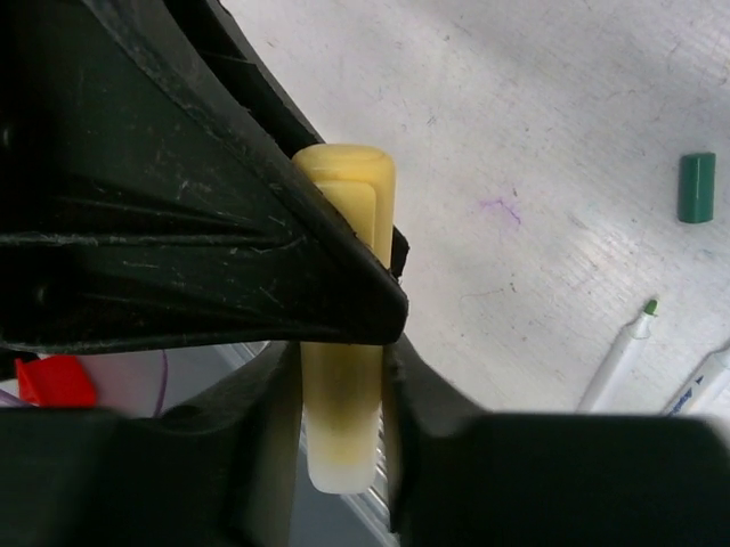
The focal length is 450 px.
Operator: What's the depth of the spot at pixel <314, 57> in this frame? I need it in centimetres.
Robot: approximately 30.5 cm
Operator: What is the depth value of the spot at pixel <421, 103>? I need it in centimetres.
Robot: approximately 27.0 cm
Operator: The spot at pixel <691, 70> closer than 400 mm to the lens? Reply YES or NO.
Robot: YES
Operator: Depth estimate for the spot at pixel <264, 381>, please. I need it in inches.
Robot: approximately 3.6 in
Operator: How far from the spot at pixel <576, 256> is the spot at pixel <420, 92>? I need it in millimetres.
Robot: approximately 132 mm
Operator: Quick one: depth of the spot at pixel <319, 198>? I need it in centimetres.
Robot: approximately 8.9 cm
